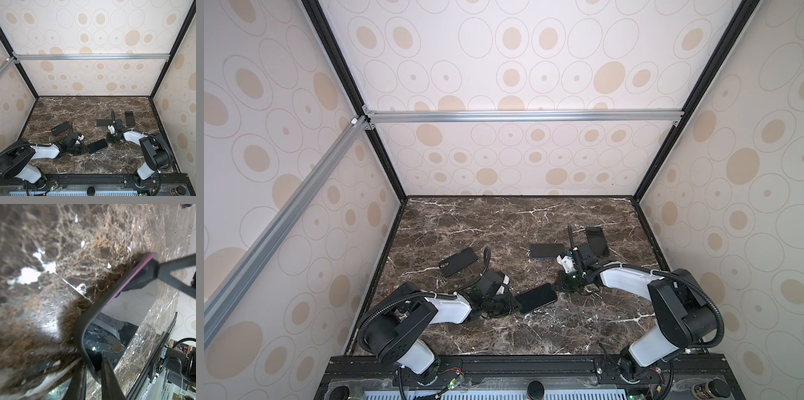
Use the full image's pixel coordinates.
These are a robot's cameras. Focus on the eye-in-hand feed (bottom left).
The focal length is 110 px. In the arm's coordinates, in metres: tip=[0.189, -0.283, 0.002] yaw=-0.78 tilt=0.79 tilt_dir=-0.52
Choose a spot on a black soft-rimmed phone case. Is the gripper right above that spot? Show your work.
Black soft-rimmed phone case: at (79, 326)
Going straight down, the gripper lands at: (91, 365)
Error right in the picture ≈ -0.008 m
Error up in the picture ≈ 0.037 m
Picture right, in the arm's axes = (cos(yaw), sin(yaw)) = (cos(-0.78), sin(-0.78)) = (0.711, -0.703)
Picture up, in the arm's axes = (-sin(yaw), cos(yaw)) = (0.703, 0.711)
Move = error right · picture right + error up · picture up = -0.008 · (0.711, -0.703) + 0.037 · (0.703, 0.711) = (0.020, 0.032) m
Goal = tip + move = (0.189, -0.283) + (0.020, 0.032) = (0.209, -0.251) m
Distance to move = √(0.020² + 0.032²) = 0.038 m
Lined up (within 0.02 m)? 0.038 ≥ 0.02, so no
